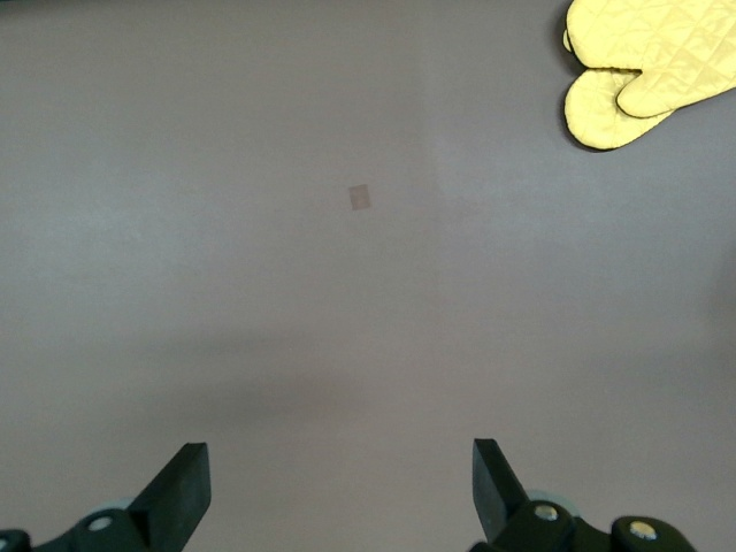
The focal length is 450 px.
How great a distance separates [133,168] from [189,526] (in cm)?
54.9

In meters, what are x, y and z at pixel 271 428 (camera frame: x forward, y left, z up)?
(0.581, 0.130, -0.193)

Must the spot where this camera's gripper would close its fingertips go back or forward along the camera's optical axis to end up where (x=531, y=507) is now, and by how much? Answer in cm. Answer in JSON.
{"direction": "back", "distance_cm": 5.8}

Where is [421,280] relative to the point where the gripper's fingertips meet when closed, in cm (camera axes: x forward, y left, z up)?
(39.8, -7.3, 6.3)

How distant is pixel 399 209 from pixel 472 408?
0.27 meters

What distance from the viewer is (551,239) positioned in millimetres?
554

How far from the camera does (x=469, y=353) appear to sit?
22.25 inches

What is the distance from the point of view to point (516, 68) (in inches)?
21.40

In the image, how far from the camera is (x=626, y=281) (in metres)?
0.55

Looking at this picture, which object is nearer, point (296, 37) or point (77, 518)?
point (296, 37)

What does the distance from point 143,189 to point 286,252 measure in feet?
0.67

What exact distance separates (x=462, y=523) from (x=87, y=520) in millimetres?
572

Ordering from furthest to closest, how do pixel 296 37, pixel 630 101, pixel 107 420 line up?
pixel 107 420 > pixel 296 37 > pixel 630 101

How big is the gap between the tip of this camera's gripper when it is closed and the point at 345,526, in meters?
0.50

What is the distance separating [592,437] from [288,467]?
39.6 centimetres

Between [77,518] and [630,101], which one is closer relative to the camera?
[630,101]

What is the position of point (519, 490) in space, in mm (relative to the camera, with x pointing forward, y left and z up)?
(116, -39, -55)

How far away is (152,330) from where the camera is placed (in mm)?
580

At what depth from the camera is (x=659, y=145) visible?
21.34 inches

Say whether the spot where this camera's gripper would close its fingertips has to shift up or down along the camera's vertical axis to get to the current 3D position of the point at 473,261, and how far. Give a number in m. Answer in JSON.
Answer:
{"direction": "up", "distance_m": 0.086}

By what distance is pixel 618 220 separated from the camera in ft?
1.80

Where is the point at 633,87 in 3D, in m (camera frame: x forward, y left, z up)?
(0.517, -0.306, 0.226)

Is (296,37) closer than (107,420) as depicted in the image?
Yes

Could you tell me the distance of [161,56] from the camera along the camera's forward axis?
55.9 centimetres

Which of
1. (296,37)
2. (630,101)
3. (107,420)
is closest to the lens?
(630,101)

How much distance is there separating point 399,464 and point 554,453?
0.20 meters

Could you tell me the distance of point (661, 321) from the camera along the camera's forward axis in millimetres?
554
